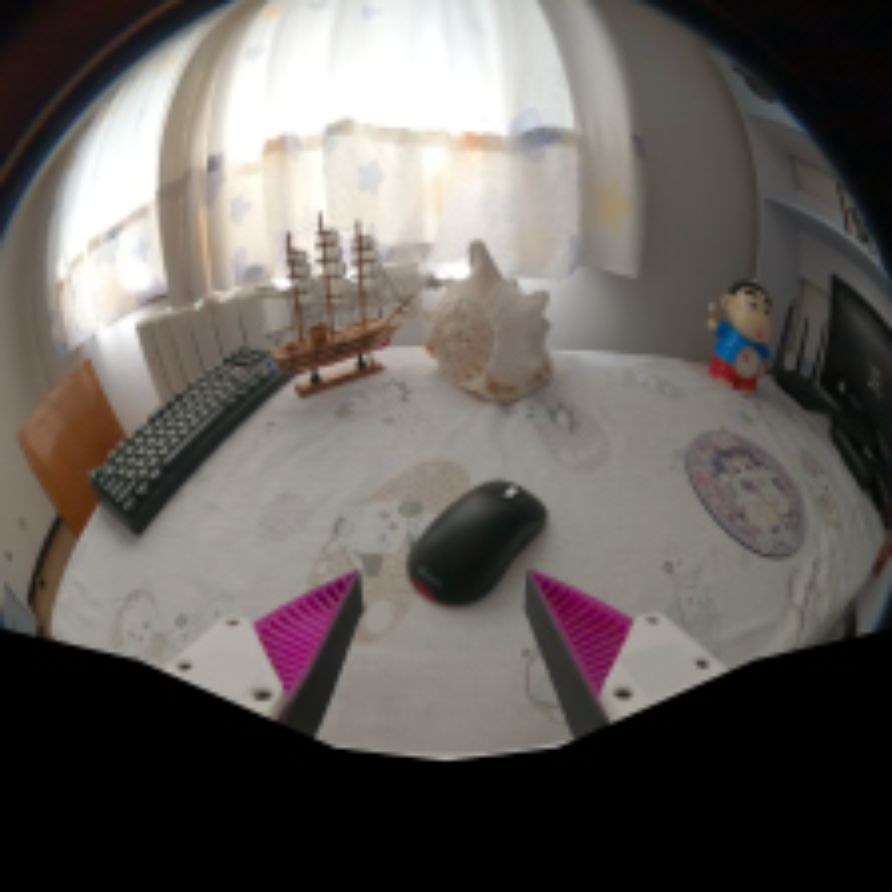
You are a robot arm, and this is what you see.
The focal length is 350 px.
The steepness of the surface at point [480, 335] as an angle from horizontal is 75°.
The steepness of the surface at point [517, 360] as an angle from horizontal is 77°.
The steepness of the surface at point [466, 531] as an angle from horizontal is 9°.
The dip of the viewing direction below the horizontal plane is 39°.
